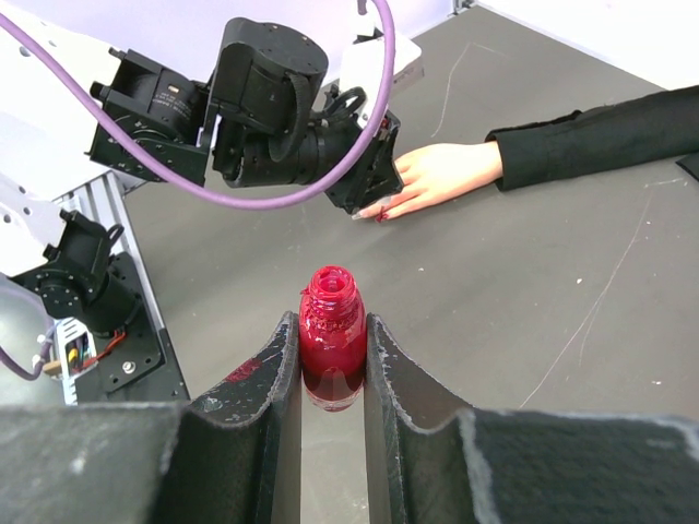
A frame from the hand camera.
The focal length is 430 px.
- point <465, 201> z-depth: 0.521 metres
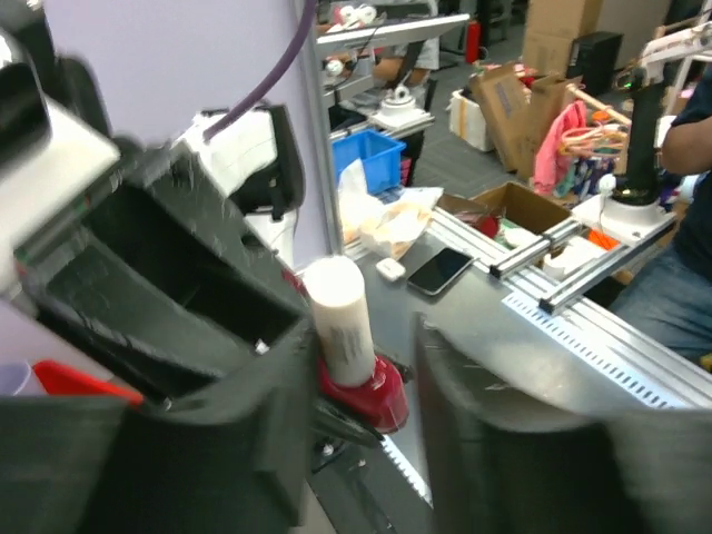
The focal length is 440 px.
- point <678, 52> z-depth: 0.756 metres
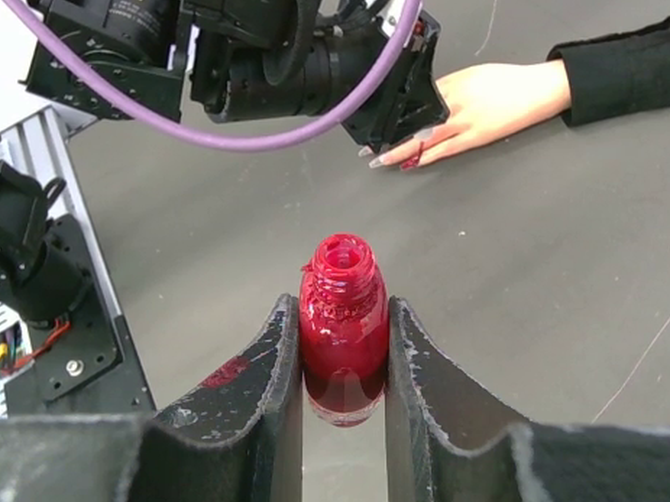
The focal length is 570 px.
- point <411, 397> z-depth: 0.092 metres
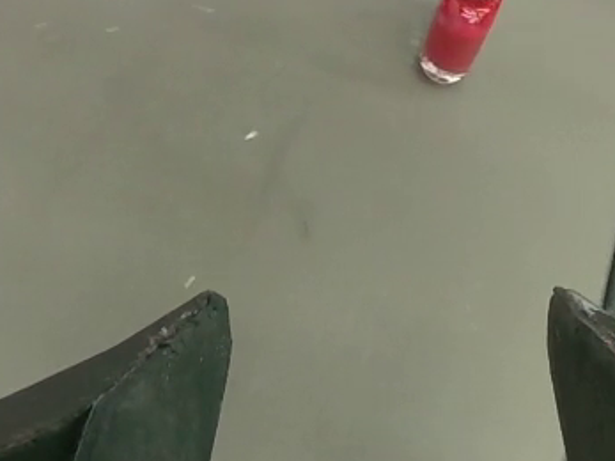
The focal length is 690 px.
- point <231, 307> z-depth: 0.221 metres
